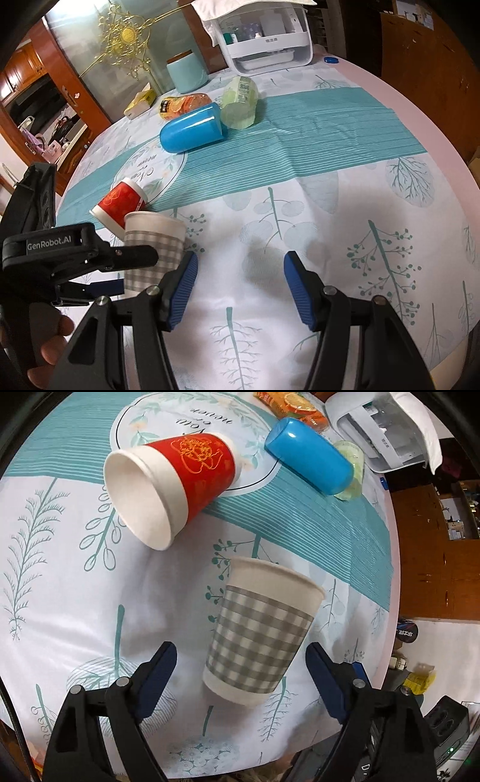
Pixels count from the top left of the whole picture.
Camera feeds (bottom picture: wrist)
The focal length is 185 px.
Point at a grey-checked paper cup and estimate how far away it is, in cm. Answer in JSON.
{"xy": [261, 629], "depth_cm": 9.6}
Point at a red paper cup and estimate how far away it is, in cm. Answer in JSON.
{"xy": [171, 488], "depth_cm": 7.0}
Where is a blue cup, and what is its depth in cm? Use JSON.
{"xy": [309, 455], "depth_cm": 14.7}
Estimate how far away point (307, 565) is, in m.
0.20
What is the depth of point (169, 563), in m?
0.13
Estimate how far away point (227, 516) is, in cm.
15.1
